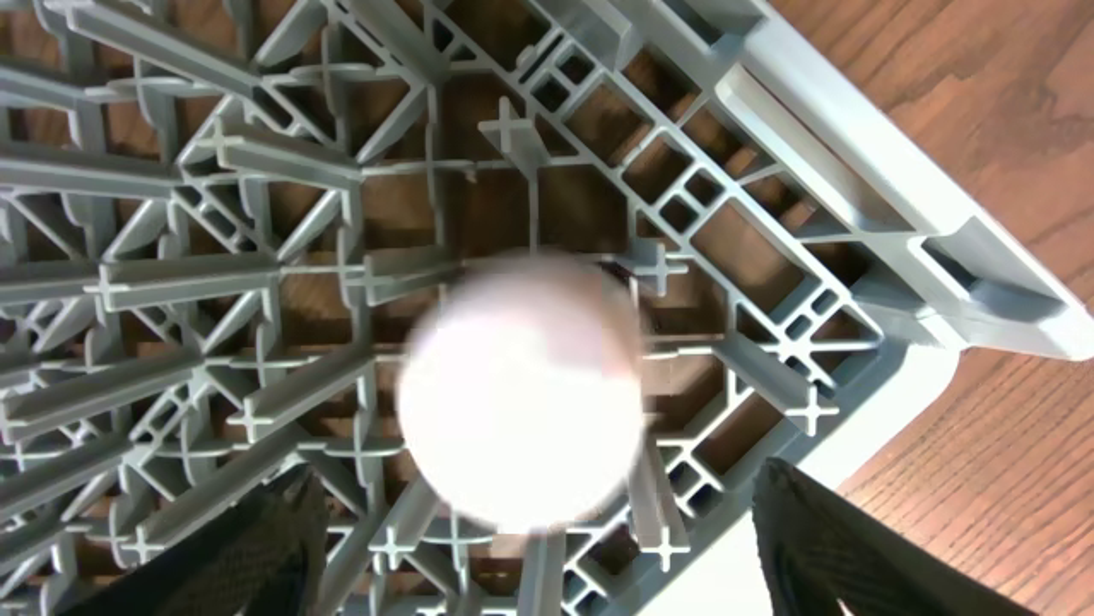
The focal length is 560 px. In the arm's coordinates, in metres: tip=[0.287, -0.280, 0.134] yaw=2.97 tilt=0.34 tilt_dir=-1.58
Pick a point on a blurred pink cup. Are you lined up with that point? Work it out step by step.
Blurred pink cup: at (520, 394)
Going straight down, the gripper lands at: (550, 445)
Error right in the image ≈ -0.007 m
Error up in the image ≈ 0.012 m
Image right, in the arm's axes = (cos(yaw), sin(yaw)) = (cos(2.97), sin(2.97)) = (-0.985, 0.171)
Image up, in the arm's axes = (-sin(yaw), cos(yaw)) = (-0.171, -0.985)
Move = error right × image right + error up × image up = -0.007 × (-0.985, 0.171) + 0.012 × (-0.171, -0.985) = (0.005, -0.013) m
Target = tip + move = (0.287, -0.280) + (0.005, -0.013) = (0.292, -0.293) m
Distance to move = √(0.005² + (-0.013)²) = 0.014 m
Lined up (within 0.02 m)? 0.014 < 0.02, so yes
